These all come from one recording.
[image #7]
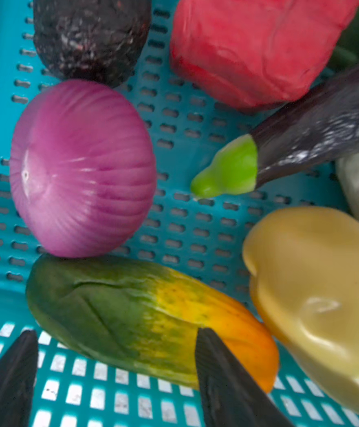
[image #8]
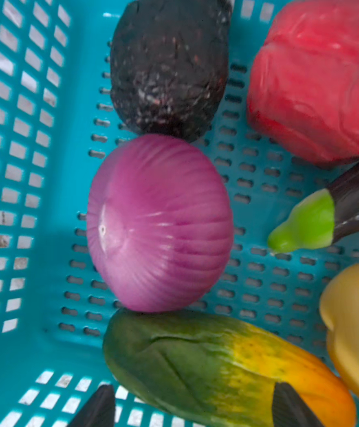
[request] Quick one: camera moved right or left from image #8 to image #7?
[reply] right
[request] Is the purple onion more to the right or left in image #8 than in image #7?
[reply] right
